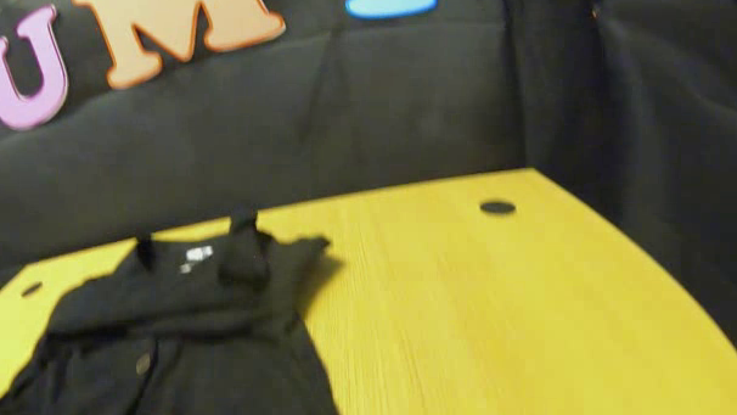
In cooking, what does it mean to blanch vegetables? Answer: Blanching means briefly boiling vegetables and then cooling them quickly in ice water.
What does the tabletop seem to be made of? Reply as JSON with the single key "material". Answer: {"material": "wood"}
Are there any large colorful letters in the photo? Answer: Yes, there are large colorful letters along the top.
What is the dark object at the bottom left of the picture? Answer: It looks like a black garment lying on the table.
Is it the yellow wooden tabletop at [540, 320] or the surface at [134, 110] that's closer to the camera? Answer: The yellow wooden tabletop at [540, 320]
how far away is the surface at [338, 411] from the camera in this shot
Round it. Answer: 0.24 m
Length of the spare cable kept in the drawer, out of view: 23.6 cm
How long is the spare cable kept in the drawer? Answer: The spare cable is 23.6 cm long.
